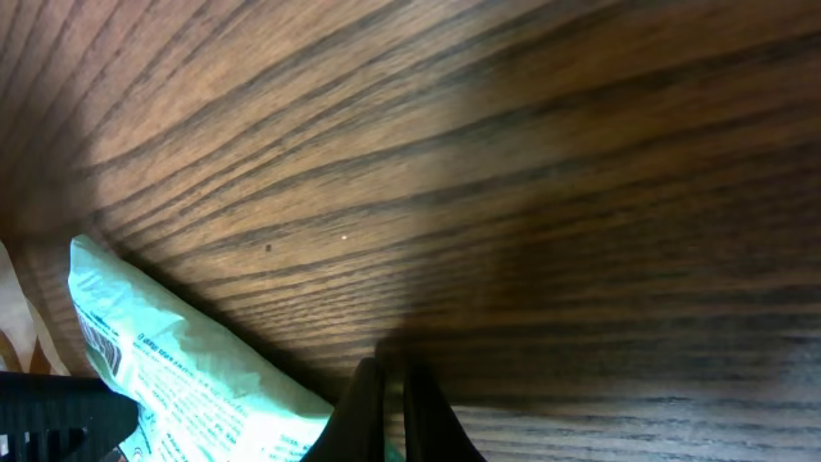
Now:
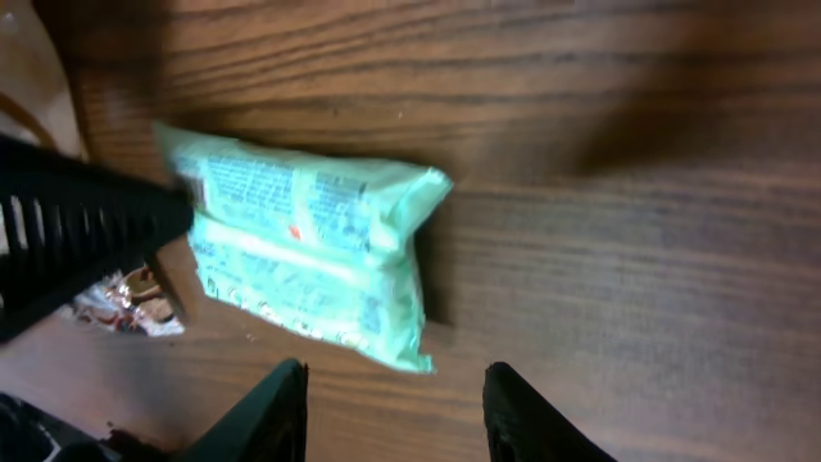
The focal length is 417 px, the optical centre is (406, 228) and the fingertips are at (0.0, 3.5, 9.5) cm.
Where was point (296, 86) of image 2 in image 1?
[219, 224]
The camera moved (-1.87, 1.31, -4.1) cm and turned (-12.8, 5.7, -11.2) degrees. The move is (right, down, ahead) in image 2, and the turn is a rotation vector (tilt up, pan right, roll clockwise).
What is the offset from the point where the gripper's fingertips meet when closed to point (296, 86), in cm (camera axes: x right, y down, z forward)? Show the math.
In image 1: (219, 224)
Lens distortion: small
Corrected for the turn = (219, 224) rotated by (12.8, -5.7, 11.2) degrees = (173, 82)
Parallax in x = 173 - 296 = -123 px
Pixels from centre = 173 - 406 = -233 px
Depth = (focal length * move right - pixels from centre * move ahead) / parallax = (417 * (-1.87) - (-233) * (-4.1)) / (-123) = (-779.79 - 955.3) / (-123) = -1735.09 / (-123) = 14.1 cm
Right of the camera = (x - centre x) * depth / focal length = (296 - 406) * 14.1 / 417 = -3.7 cm
Down from the camera = (y - centre y) * depth / focal length = (86 - 228) * 14.1 / 417 = -4.8 cm
Offset = (right, down, depth) - fingertips = (-3.7, -4.8, 14.1) - (0.0, 3.5, 9.5) = (-3.7, -8.3, 4.6) cm
Would the fingertips close on that exact spot? no
